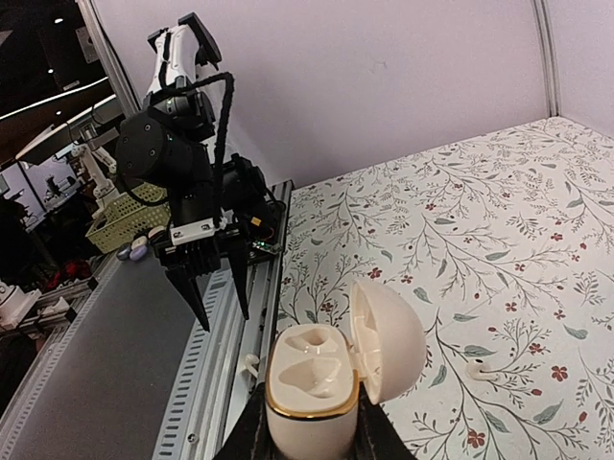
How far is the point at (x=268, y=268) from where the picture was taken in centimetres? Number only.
51

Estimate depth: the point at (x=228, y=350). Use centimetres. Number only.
38

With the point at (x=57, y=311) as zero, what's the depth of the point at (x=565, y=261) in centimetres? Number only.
-30

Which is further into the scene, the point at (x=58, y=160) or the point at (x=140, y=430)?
point at (x=58, y=160)

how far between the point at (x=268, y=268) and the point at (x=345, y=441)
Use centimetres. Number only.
45

